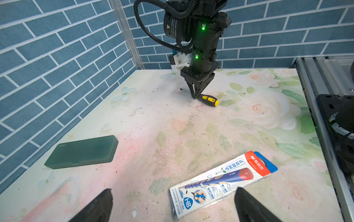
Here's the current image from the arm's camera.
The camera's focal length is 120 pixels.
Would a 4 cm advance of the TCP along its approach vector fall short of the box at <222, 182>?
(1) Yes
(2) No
(1)

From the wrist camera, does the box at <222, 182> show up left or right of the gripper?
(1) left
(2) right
(2)

